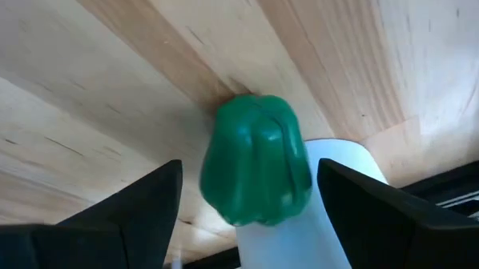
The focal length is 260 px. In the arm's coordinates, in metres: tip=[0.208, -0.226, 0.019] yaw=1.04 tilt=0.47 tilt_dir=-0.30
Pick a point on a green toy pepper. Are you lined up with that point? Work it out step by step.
Green toy pepper: pixel (259, 161)
Spot straight below the gripper: (253, 170)
Gap right in the image ≈ 0.001 m
Gap up in the image ≈ 0.011 m
Image right, in the arm's axes = (cos(yaw), sin(yaw)) = (cos(1.04), sin(1.04)) = (0.506, 0.862)
Image up, in the arm's axes = (-sin(yaw), cos(yaw)) = (-0.862, 0.506)
Move = gap right * image right + gap up * image up = 0.001 * (0.506, 0.862) + 0.011 * (-0.862, 0.506) = (-0.009, 0.006) m
Goal = tip + move = (0.208, -0.226) + (-0.009, 0.006) = (0.199, -0.220) m
Distance to move = sqrt((-0.009)^2 + 0.006^2) = 0.011 m
Lined up (within 0.02 m)? 0.011 < 0.02, so yes
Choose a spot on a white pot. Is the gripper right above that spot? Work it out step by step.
White pot: pixel (289, 241)
Spot straight below the gripper: (253, 170)
Gap right in the image ≈ 0.016 m
Gap up in the image ≈ -0.033 m
Image right, in the arm's axes = (cos(yaw), sin(yaw)) = (cos(1.04), sin(1.04)) = (0.506, 0.862)
Image up, in the arm's axes = (-sin(yaw), cos(yaw)) = (-0.862, 0.506)
Move = gap right * image right + gap up * image up = 0.016 * (0.506, 0.862) + (-0.033) * (-0.862, 0.506) = (0.037, -0.003) m
Goal = tip + move = (0.208, -0.226) + (0.037, -0.003) = (0.245, -0.229) m
Distance to move = sqrt(0.037^2 + (-0.003)^2) = 0.037 m
Lined up (within 0.02 m)? 0.037 >= 0.02, so no
